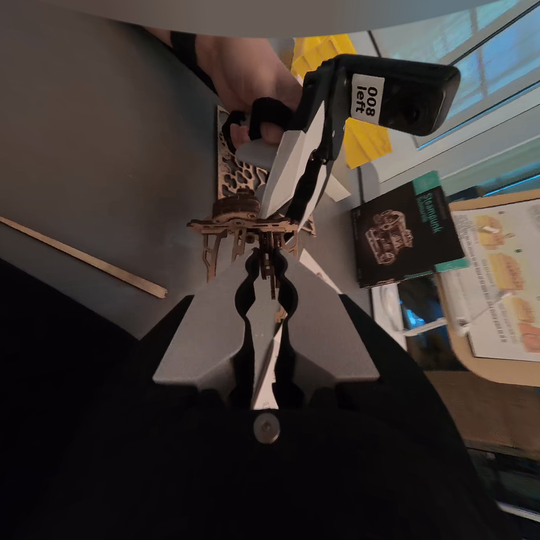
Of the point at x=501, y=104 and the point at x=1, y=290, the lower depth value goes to the point at x=1, y=290.
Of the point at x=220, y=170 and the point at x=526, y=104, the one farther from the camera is the point at x=526, y=104.
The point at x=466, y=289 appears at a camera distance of 38.1 cm.
